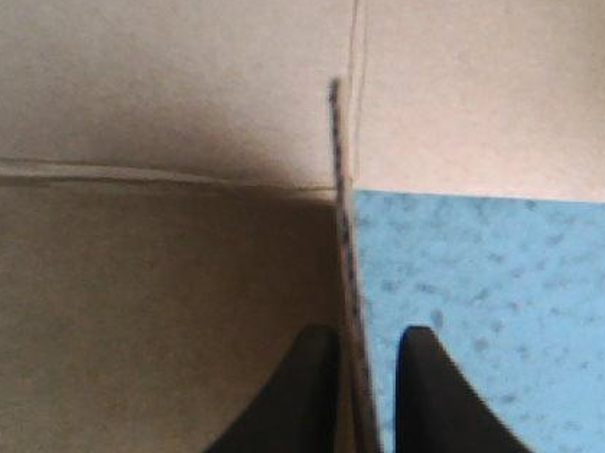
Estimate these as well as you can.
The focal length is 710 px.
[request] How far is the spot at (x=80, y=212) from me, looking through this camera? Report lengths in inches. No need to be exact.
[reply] 6 inches
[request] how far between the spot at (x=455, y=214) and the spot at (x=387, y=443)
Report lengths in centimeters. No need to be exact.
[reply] 6 centimeters
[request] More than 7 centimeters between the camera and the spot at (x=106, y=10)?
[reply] Yes
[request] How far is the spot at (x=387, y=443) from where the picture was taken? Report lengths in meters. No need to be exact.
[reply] 0.19 meters
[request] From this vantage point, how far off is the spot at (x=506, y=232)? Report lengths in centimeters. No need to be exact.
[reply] 19 centimeters
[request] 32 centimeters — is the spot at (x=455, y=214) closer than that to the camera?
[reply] Yes
